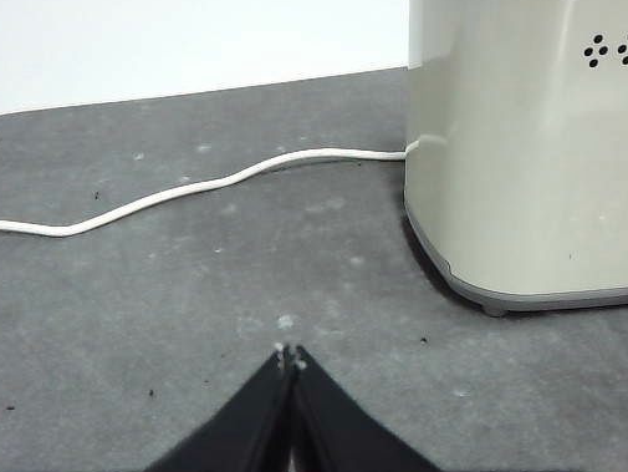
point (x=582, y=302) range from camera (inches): 12
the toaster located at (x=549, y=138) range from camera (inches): 10
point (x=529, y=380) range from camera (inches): 11
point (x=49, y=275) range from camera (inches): 15
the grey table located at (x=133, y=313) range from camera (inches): 13
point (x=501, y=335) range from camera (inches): 12
